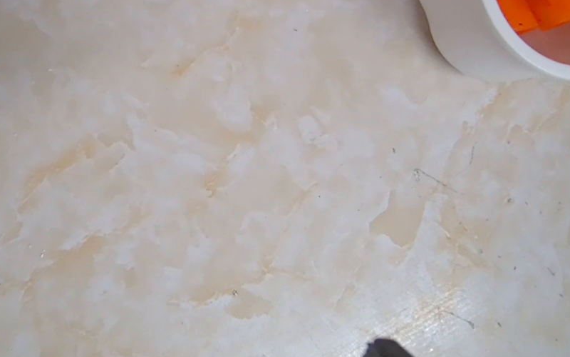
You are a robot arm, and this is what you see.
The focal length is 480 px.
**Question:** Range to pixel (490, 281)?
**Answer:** about 37.3 cm

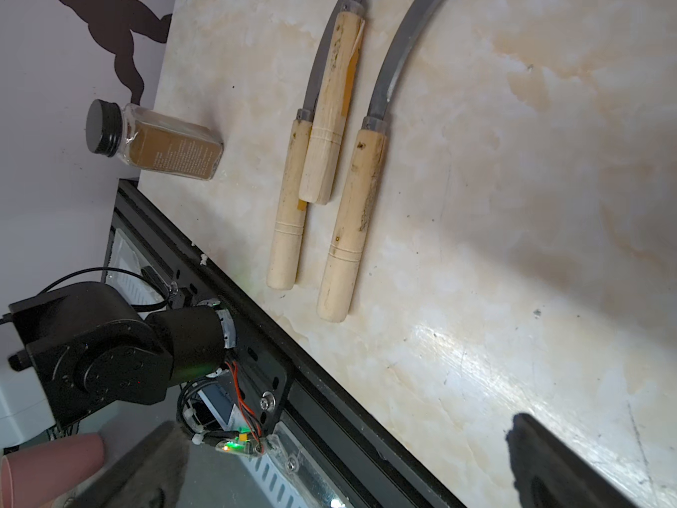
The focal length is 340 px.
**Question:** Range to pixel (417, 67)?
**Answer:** about 22.7 cm

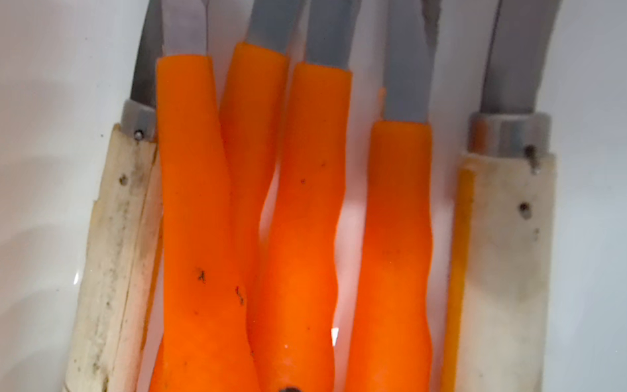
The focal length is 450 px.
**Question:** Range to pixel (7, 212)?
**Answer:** about 11.2 cm

